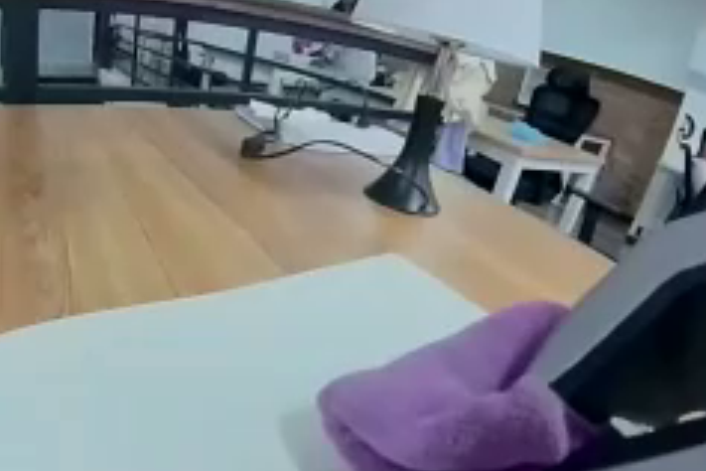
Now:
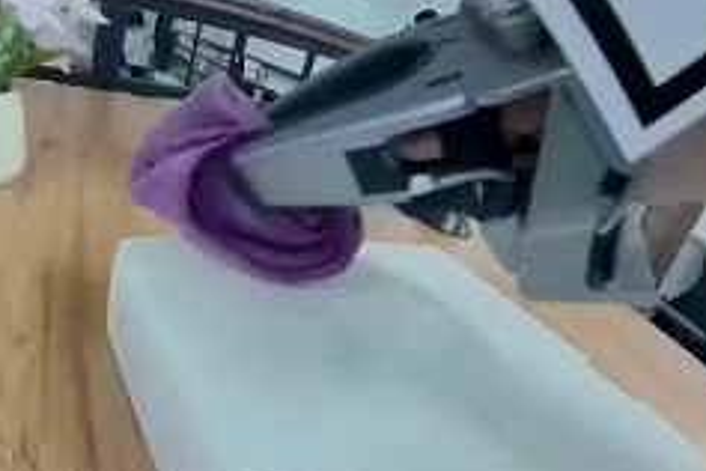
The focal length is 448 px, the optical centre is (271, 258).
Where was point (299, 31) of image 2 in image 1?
[231, 8]
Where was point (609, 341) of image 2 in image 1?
hidden
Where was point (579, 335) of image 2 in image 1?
hidden
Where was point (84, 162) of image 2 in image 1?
out of view
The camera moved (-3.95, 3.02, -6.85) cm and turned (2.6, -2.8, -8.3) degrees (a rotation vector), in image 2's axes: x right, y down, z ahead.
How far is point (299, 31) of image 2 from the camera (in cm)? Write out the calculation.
In image 1: (231, 8)
Lens distortion: too large to triangulate
Estimated depth ≈ 100.1 cm
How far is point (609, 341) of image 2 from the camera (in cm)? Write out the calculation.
In image 1: hidden, so can't triangulate
Estimated depth ≈ 43.4 cm
